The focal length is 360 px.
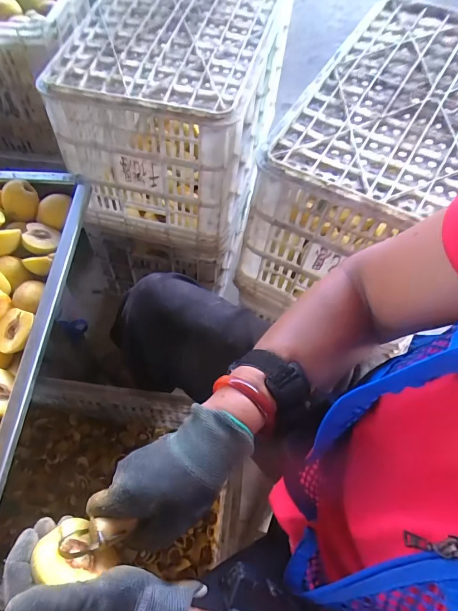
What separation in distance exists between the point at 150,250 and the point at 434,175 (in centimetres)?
53.2

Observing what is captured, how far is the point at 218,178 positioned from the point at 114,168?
0.658ft

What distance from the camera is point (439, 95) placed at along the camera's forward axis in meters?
0.628

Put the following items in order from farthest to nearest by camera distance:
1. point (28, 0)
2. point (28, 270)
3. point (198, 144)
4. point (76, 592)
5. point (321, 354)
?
1. point (28, 0)
2. point (198, 144)
3. point (28, 270)
4. point (321, 354)
5. point (76, 592)

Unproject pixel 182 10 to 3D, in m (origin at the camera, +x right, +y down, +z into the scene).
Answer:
(-0.097, -0.516, 0.742)

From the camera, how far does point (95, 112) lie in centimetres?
61.8

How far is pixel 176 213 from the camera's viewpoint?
0.756 m

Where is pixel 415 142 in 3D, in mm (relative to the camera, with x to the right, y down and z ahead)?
(248, -212, 583)

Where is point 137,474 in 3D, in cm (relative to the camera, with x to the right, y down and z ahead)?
(-7.0, 13.0, 24.6)

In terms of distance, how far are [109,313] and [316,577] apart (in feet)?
2.851

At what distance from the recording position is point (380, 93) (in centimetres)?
62.9

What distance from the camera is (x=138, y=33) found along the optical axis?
673 millimetres

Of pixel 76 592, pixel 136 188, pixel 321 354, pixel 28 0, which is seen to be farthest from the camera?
pixel 28 0

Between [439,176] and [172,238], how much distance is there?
46.5 centimetres

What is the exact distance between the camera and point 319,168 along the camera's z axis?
547mm

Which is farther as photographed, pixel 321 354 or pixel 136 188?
pixel 136 188

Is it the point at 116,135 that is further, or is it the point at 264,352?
the point at 116,135

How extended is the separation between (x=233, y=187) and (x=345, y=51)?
0.254m

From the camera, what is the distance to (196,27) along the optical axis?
71.3cm

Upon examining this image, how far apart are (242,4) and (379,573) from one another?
2.873 ft

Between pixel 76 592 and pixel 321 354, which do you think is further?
pixel 321 354

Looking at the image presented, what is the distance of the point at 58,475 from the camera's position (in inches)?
25.34

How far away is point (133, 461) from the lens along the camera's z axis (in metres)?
0.258
